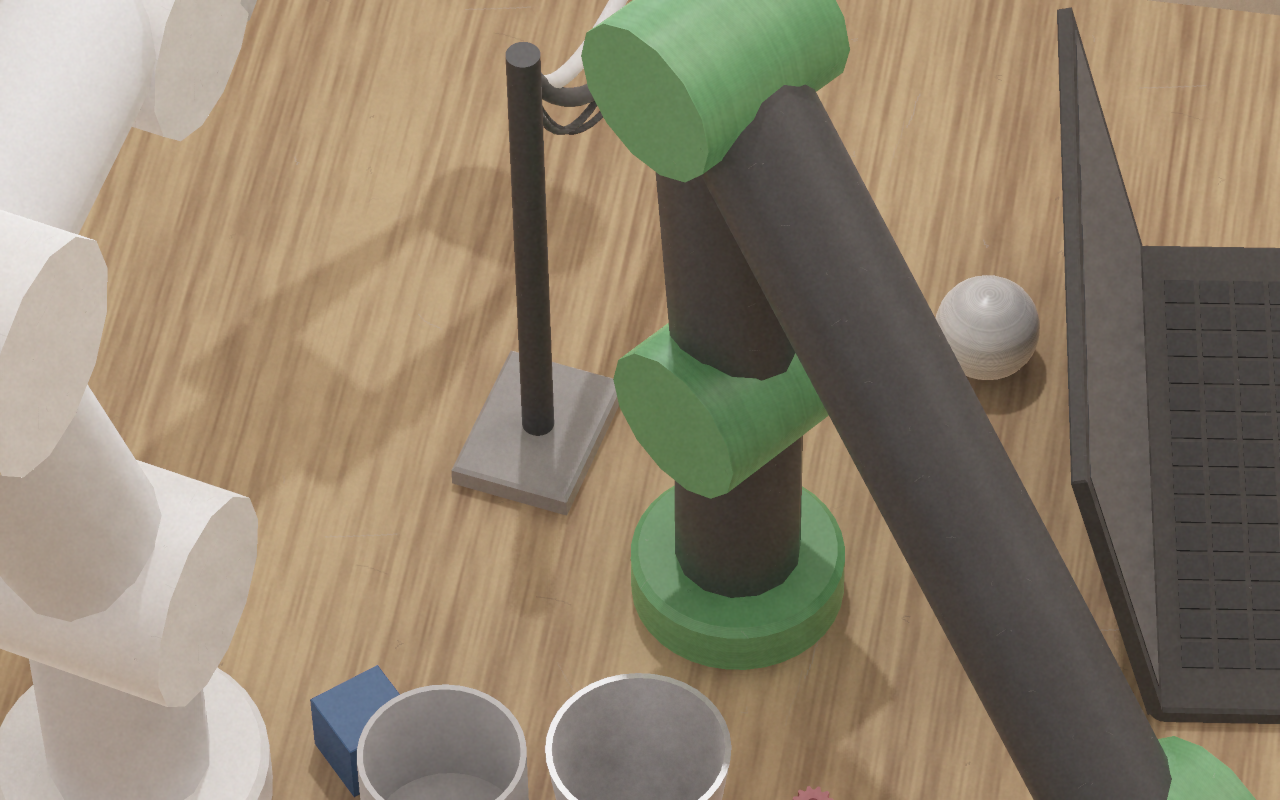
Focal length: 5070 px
Is the gap between the camera and the point at (730, 644) smaller than 3.6 m? Answer: yes
Quick sanity check: the point at (444, 63) more than 1 m out from the camera? Answer: yes
what is distance between the ball seen at (989, 326) and the point at (730, 644)
Report lengths in metres. Reply in plain English. Answer: approx 0.24 m
what is distance of the point at (764, 618) to the camera
Report lengths in metres. Reply in plain English. Answer: 2.61 m or so.
How far does the camera sit from the ball seen at (989, 326) in metres? Reply in plain English. Answer: Roughly 2.71 m.
What's the range from the camera to the point at (1249, 578) in metres? Reply in plain English. Answer: 2.65 m from the camera.
Would the point at (149, 140) be more than 4 m from the camera in this shot? Answer: no
Tell me if the point at (208, 151) is nearer to the camera than 4 m. Answer: yes
